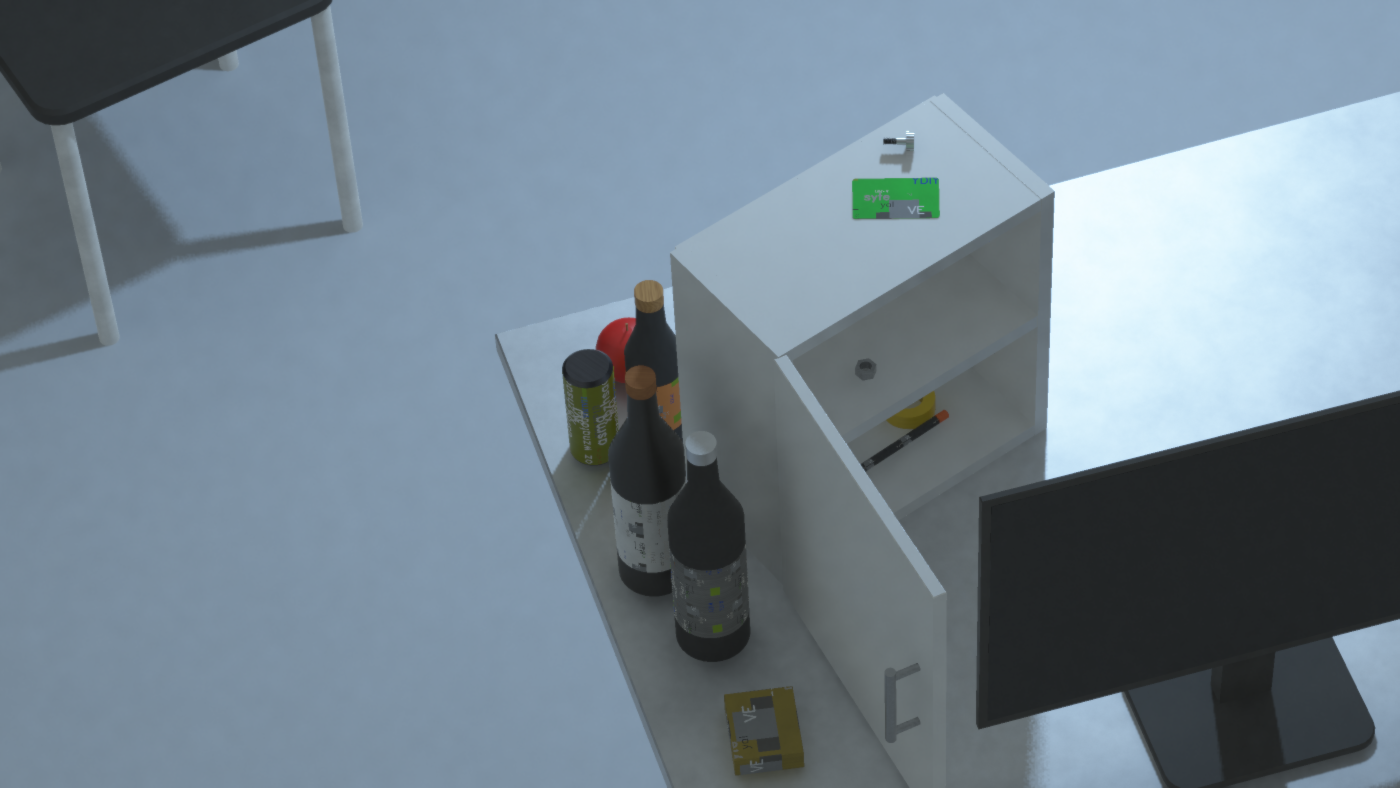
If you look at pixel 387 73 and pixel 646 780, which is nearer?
pixel 646 780

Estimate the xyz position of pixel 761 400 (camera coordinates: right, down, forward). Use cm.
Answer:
(6.0, 0.6, 413.1)

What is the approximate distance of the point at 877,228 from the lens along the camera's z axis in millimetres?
4147

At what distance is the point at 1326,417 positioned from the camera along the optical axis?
152.63 inches

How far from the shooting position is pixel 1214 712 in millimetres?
4188

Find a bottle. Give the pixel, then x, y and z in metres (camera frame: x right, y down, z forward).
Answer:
(644, 487), at (-0.055, 0.093, 4.188)

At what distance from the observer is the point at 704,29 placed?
6133mm

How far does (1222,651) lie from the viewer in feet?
13.483

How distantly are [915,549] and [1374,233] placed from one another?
3.127ft

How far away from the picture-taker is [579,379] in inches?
170.87

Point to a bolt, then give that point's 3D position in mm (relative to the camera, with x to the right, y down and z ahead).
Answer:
(902, 141), at (202, -251, 4205)

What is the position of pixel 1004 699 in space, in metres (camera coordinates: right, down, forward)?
(0.293, 0.294, 4.065)

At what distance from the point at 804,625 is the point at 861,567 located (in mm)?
278

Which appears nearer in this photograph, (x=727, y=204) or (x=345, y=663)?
(x=345, y=663)

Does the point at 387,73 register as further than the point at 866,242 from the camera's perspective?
Yes

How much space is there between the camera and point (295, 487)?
5607mm

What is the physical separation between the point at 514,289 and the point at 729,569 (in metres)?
1.713

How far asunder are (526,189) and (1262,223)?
5.176 feet

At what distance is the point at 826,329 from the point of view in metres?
4.067
